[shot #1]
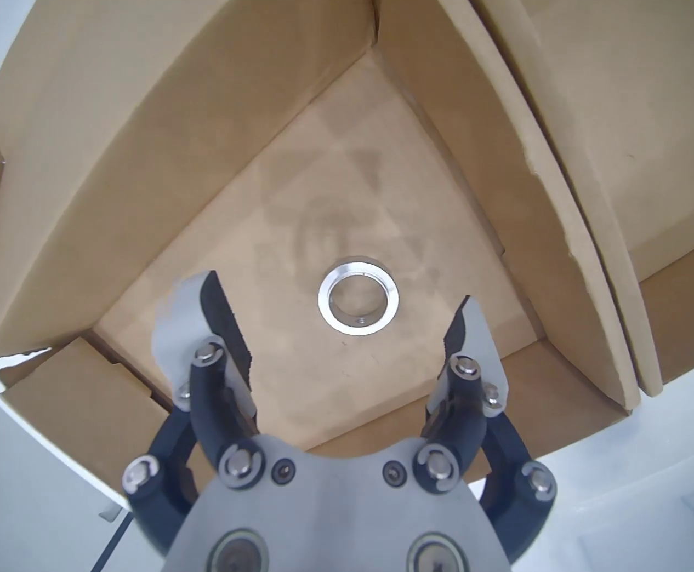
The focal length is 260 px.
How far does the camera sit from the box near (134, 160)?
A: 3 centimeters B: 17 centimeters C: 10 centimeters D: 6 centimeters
C

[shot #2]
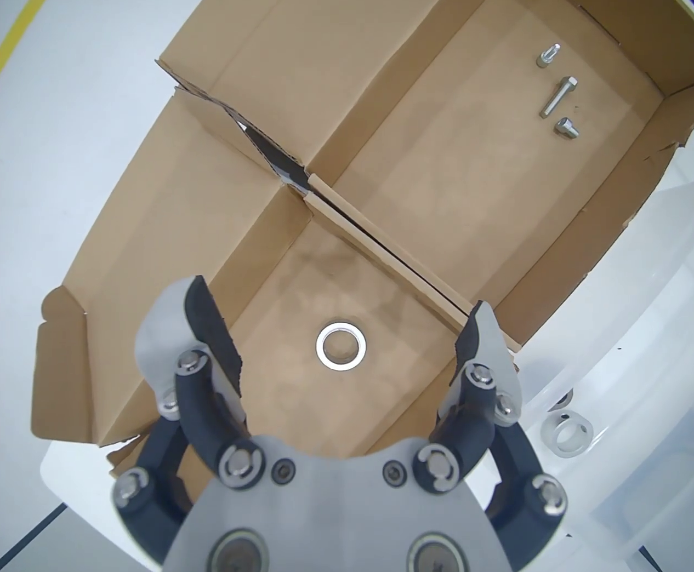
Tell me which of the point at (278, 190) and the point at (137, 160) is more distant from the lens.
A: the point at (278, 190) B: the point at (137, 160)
B

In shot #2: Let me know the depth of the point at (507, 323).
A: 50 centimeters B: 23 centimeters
B

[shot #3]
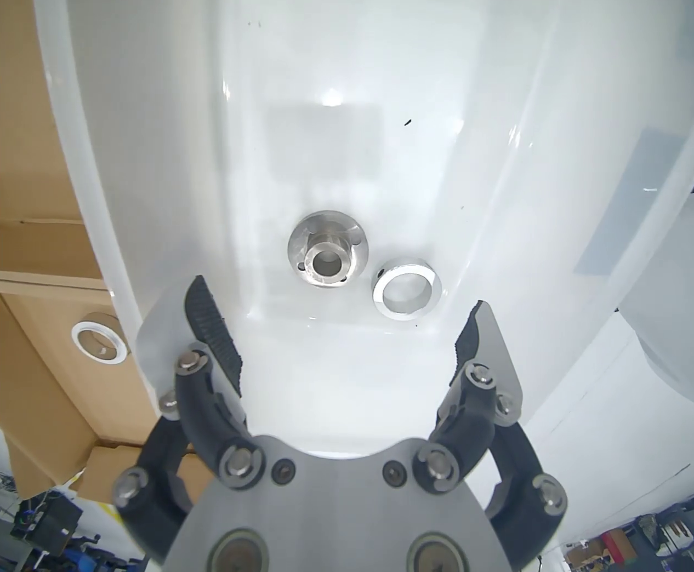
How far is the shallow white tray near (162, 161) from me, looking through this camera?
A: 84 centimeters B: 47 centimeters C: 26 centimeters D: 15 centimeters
D

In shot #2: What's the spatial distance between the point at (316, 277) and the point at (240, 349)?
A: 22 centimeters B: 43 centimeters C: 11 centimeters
C

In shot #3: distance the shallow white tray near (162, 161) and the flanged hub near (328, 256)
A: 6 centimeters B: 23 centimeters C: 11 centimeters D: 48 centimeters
C

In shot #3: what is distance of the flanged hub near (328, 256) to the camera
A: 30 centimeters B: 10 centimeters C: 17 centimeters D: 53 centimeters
C

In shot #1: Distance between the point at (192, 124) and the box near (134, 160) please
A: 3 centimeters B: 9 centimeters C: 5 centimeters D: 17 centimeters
A

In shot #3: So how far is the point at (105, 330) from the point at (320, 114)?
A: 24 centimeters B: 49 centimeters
A

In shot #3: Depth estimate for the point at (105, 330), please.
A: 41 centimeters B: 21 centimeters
B

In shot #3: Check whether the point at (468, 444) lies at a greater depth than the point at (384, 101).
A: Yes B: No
B

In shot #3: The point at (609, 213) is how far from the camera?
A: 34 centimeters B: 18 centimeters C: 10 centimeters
B

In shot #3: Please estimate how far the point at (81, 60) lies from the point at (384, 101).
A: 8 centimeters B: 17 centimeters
B

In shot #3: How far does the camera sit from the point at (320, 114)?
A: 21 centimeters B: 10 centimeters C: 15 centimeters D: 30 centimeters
C

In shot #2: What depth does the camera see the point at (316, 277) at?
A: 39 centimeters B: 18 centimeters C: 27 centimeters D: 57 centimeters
C

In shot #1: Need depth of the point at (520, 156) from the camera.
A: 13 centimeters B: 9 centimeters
B

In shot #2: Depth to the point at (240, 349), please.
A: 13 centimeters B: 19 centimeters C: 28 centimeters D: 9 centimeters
C

